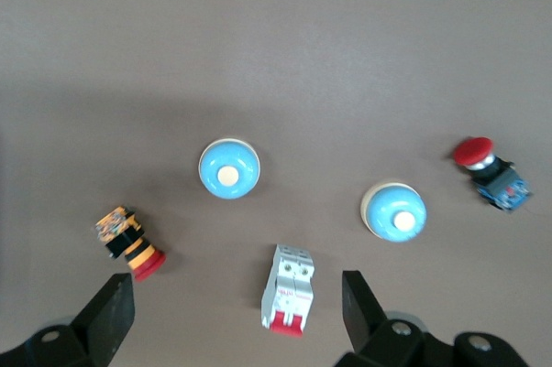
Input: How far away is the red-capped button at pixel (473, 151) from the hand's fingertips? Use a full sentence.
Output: Right now, the red-capped button at pixel (473, 151) is 0.301 m from the gripper tips.
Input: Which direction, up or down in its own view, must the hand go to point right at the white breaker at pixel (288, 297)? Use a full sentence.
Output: In my own camera frame, to point at the white breaker at pixel (288, 297) I have to go down.
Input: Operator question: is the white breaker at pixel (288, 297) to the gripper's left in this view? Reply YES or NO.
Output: NO.
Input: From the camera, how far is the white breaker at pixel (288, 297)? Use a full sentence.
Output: The depth of the white breaker at pixel (288, 297) is 0.338 m.
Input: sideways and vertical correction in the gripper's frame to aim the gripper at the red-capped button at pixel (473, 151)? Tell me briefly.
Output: Go 0.227 m right and 0.035 m up.
